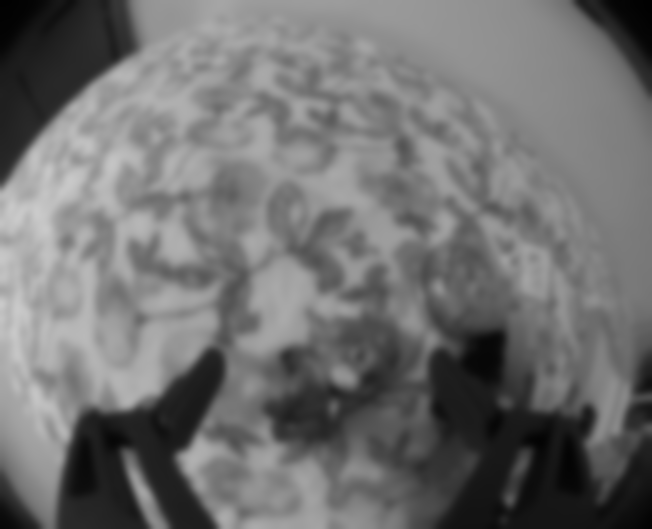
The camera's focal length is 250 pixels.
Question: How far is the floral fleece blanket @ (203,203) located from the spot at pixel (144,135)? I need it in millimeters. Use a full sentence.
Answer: The distance separating the floral fleece blanket @ (203,203) and the spot at pixel (144,135) is roughly 128 mm.

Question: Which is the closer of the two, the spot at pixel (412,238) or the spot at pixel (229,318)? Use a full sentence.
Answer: Depth-wise, of the spot at pixel (412,238) and the spot at pixel (229,318), the nearer is the spot at pixel (229,318).

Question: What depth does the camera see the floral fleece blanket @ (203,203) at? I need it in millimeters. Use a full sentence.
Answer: The z-distance from the camera to the floral fleece blanket @ (203,203) is 156 mm.

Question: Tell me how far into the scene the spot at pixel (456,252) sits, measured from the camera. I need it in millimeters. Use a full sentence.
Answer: From the lens, the spot at pixel (456,252) is about 145 mm away.

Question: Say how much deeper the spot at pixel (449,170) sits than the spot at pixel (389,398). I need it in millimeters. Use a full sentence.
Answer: The spot at pixel (449,170) sits deeper in the scene than the spot at pixel (389,398), by 60 mm.

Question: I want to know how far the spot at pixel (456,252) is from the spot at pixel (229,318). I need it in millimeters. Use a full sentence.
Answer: The spot at pixel (456,252) and the spot at pixel (229,318) sit about 147 mm from each other.

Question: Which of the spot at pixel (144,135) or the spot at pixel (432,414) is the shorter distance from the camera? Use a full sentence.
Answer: Of the spot at pixel (144,135) and the spot at pixel (432,414), the camera is closer to the spot at pixel (432,414).

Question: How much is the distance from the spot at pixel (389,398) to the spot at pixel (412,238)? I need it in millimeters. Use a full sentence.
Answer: The straight-line distance between the spot at pixel (389,398) and the spot at pixel (412,238) is 112 mm.

